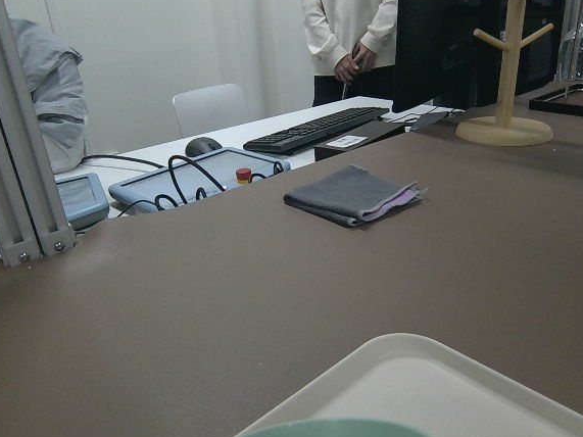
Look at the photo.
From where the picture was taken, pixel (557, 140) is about 727 millimeters away.
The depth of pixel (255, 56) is 2525 millimeters.
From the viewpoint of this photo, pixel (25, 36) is 1185 millimeters away.
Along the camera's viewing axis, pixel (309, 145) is 1151 millimeters out.
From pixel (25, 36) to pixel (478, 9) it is 1070 millimeters.
